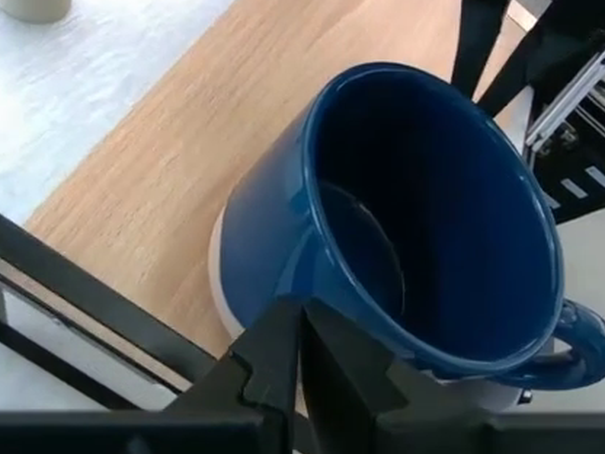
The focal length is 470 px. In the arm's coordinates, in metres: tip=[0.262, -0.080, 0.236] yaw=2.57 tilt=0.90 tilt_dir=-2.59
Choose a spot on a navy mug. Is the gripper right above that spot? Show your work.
Navy mug: at (386, 220)
Where the gripper would land: (183, 363)
Error right in the image ≈ 0.087 m
Error up in the image ≈ 0.069 m
Image right, in the arm's axes = (cos(yaw), sin(yaw)) = (cos(2.57), sin(2.57)) = (-0.841, 0.541)
Image up, in the arm's axes = (-sin(yaw), cos(yaw)) = (-0.541, -0.841)
Move = error right * image right + error up * image up = 0.087 * (-0.841, 0.541) + 0.069 * (-0.541, -0.841) = (-0.110, -0.011) m
Target = tip + move = (0.262, -0.080) + (-0.110, -0.011) = (0.152, -0.091) m
Distance to move = sqrt((-0.110)^2 + (-0.011)^2) = 0.111 m
Lined up (within 0.02 m)? 0.111 >= 0.02, so no
